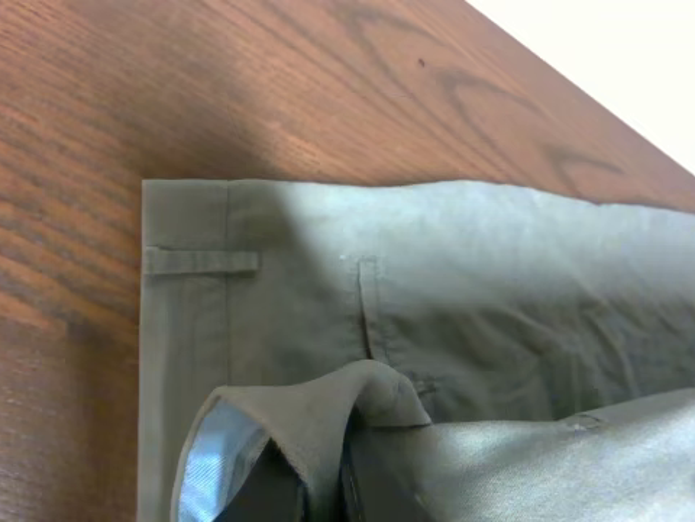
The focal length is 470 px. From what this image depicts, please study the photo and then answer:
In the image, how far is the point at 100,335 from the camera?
184mm

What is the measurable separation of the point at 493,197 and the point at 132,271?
9.18 inches

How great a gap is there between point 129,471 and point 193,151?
14.5 cm

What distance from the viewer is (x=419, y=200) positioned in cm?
28.8

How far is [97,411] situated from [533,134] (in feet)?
1.169

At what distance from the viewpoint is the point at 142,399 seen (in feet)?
0.606

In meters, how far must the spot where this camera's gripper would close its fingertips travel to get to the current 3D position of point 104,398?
0.125

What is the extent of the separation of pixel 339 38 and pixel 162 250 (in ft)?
0.613

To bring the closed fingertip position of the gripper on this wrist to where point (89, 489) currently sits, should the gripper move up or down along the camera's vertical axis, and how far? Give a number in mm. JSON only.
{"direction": "down", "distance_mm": 51}

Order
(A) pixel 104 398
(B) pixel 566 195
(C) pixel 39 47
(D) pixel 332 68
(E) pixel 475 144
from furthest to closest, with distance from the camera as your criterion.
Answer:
(B) pixel 566 195, (E) pixel 475 144, (D) pixel 332 68, (C) pixel 39 47, (A) pixel 104 398

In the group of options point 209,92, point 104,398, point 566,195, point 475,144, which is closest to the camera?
point 104,398

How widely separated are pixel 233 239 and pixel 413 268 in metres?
0.100

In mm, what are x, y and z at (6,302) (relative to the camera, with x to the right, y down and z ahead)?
(-130, 16, 171)

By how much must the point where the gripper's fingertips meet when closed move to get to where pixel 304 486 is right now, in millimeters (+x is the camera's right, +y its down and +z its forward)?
(0, -3, -30)

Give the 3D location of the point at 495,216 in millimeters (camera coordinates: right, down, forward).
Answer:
(97, -29, 314)

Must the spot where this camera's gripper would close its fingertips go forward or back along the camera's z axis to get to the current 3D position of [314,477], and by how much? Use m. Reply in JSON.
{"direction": "back", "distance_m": 0.027}

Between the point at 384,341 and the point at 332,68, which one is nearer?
the point at 384,341

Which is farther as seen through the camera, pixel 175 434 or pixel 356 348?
pixel 356 348

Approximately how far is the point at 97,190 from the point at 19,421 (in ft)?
0.317

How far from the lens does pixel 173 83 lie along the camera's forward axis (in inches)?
9.19

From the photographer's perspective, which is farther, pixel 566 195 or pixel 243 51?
pixel 566 195

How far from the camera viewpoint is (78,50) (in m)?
0.213

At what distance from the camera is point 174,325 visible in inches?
7.57

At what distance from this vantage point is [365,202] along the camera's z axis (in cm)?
26.8

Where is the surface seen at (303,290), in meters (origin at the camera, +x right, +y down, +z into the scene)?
(-0.022, 0.014, 0.228)

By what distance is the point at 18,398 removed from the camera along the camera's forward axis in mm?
165

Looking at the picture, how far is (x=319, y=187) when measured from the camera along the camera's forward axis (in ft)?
0.840
